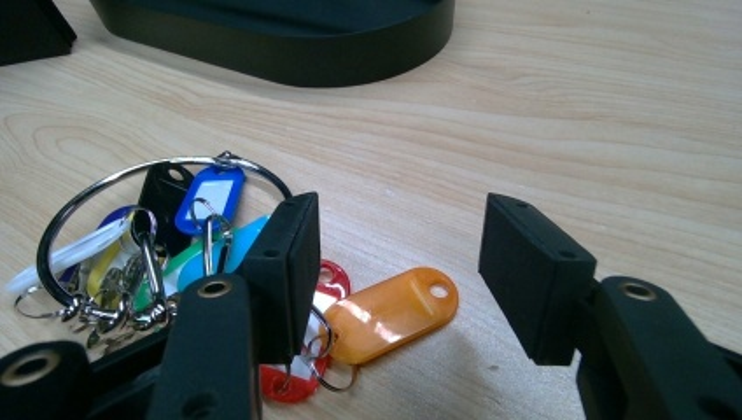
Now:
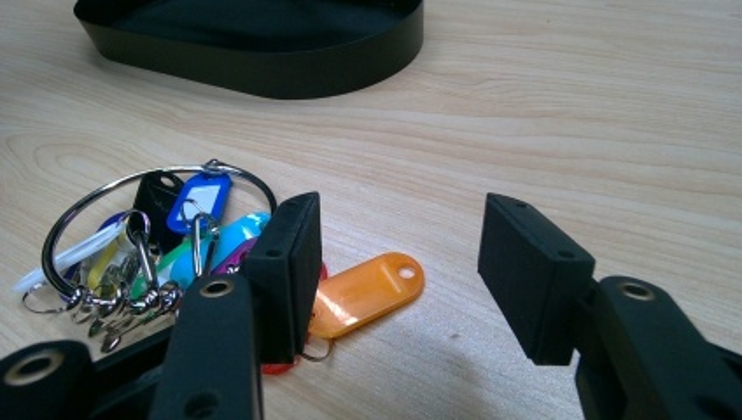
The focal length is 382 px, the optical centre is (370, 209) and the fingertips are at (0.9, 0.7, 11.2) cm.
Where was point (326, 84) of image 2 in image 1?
[348, 73]
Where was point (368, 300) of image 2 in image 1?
[397, 321]
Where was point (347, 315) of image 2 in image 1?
[373, 338]
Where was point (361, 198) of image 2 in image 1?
[387, 202]
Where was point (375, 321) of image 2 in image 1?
[405, 345]
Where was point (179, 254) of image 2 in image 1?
[188, 258]
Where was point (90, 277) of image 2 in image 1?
[90, 280]
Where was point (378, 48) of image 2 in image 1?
[407, 35]
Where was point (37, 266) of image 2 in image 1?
[33, 265]
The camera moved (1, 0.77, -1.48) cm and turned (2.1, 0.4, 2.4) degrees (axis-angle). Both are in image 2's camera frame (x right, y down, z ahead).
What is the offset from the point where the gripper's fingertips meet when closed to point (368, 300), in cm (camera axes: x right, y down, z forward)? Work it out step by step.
Same point in image 1: (397, 321)
Lens distortion: small
With the camera's turn undone = (397, 321) rotated by (-2.1, -0.4, -2.4) degrees = (400, 335)
Shift in y = 335 - 300 = 35 px
Pixels from centre = 335 - 209 = 126 px
Depth = (focal length * move down - pixels from centre * move ahead) / shift = (382 * 0.77 - 126 * (-1.48)) / 35 = (294.14 - (-186.48)) / 35 = 480.62 / 35 = 13.7 cm
Right of the camera = (x - centre x) * depth / focal length = (368 - 370) * 13.7 / 382 = -0.1 cm
Down from the camera = (y - centre y) * depth / focal length = (300 - 209) * 13.7 / 382 = 3.3 cm
From the fingertips = (right, down, depth) - fingertips = (-0.1, 3.3, 13.7) - (0.9, 0.7, 11.2) = (-1.0, 2.6, 2.5) cm
Would the fingertips close on that exact spot? no
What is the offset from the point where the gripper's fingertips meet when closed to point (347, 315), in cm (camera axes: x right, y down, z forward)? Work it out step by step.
Same point in image 1: (373, 338)
Lens distortion: small
With the camera's turn undone = (373, 338) rotated by (-2.1, -0.4, -2.4) degrees = (376, 354)
Shift in y = 354 - 315 = 39 px
Pixels from centre = 354 - 209 = 145 px
Depth = (focal length * move down - pixels from centre * move ahead) / shift = (382 * 0.77 - 145 * (-1.48)) / 39 = (294.14 - (-214.6)) / 39 = 508.74 / 39 = 13.0 cm
Right of the camera = (x - centre x) * depth / focal length = (347 - 370) * 13.0 / 382 = -0.8 cm
Down from the camera = (y - centre y) * depth / focal length = (315 - 209) * 13.0 / 382 = 3.6 cm
From the fingertips = (right, down, depth) - fingertips = (-0.8, 3.6, 13.0) - (0.9, 0.7, 11.2) = (-1.7, 2.9, 1.8) cm
Would the fingertips close on that exact spot? no
